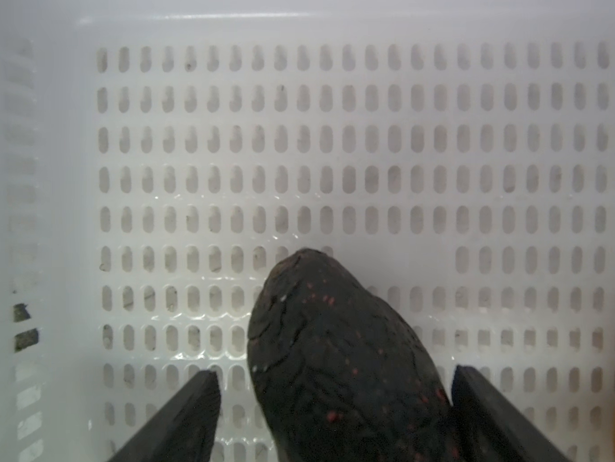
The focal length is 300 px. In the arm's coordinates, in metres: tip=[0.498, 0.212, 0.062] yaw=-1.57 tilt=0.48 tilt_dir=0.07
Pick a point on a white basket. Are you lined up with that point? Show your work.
White basket: at (490, 122)
Where the gripper would land: (329, 383)
Error right in the image ≈ 0.068 m
Error up in the image ≈ 0.087 m
Image right, in the arm's axes = (cos(yaw), sin(yaw)) = (cos(-1.57), sin(-1.57)) = (0.001, -1.000)
Image up, in the arm's axes = (-sin(yaw), cos(yaw)) = (1.000, 0.001)
Move = error right × image right + error up × image up = 0.068 × (0.001, -1.000) + 0.087 × (1.000, 0.001) = (0.087, -0.068) m
New position = tip + move = (0.498, 0.212) + (0.087, -0.068) = (0.585, 0.144) m
Distance to move = √(0.087² + (-0.068)²) = 0.110 m
Lined up (within 0.02 m)? 0.110 ≥ 0.02, so no
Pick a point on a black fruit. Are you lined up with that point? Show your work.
Black fruit: at (344, 375)
Where the gripper would land: (329, 383)
Error right in the image ≈ 0.005 m
Error up in the image ≈ 0.011 m
Image right, in the arm's axes = (cos(yaw), sin(yaw)) = (cos(-1.57), sin(-1.57)) = (0.001, -1.000)
Image up, in the arm's axes = (-sin(yaw), cos(yaw)) = (1.000, 0.001)
Move = error right × image right + error up × image up = 0.005 × (0.001, -1.000) + 0.011 × (1.000, 0.001) = (0.011, -0.005) m
New position = tip + move = (0.498, 0.212) + (0.011, -0.005) = (0.509, 0.207) m
Distance to move = √(0.011² + (-0.005)²) = 0.012 m
Lined up (within 0.02 m)? 0.012 < 0.02, so yes
